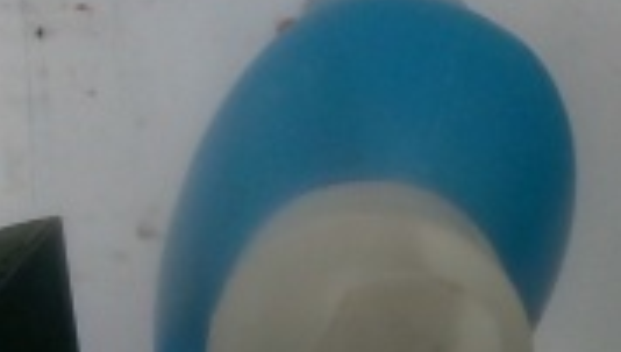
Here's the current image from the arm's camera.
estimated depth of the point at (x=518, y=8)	0.257 metres
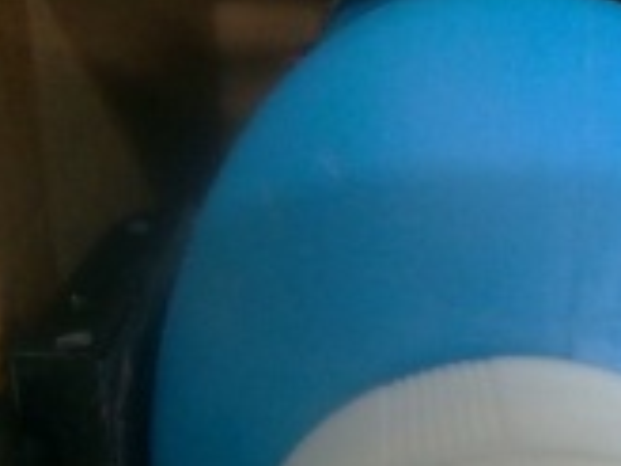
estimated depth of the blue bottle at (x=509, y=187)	0.063 metres
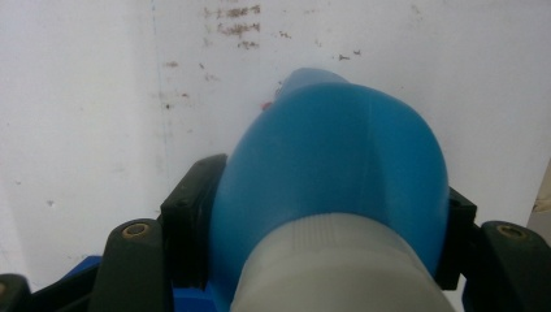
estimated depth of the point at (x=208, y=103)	0.222 metres
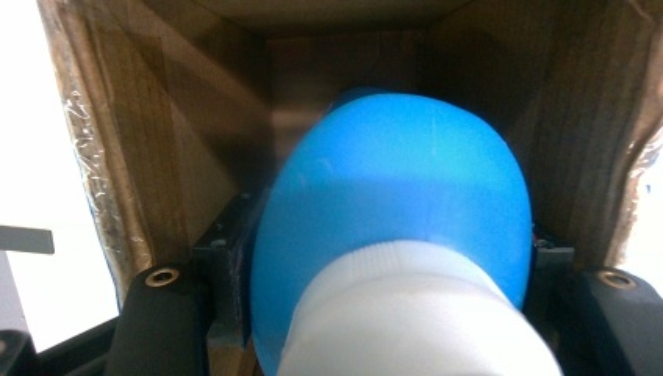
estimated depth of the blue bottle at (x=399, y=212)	0.061 metres
